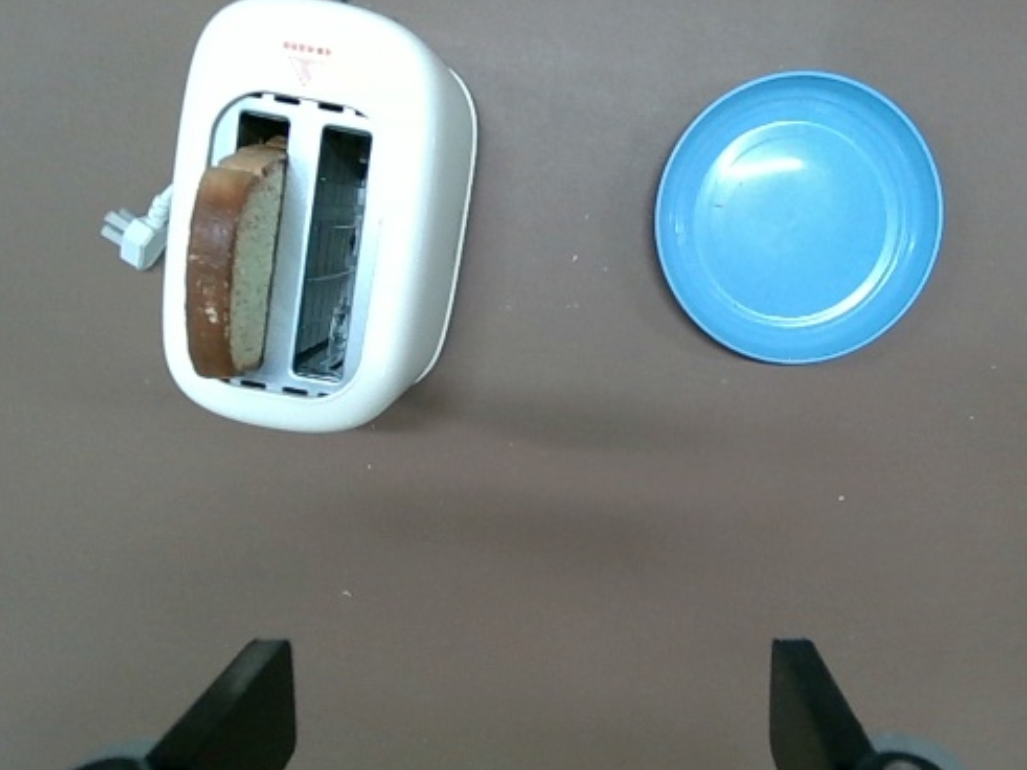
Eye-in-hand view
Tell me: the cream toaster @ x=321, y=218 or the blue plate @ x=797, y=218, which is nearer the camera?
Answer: The cream toaster
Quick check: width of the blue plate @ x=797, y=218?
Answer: 19.8 cm
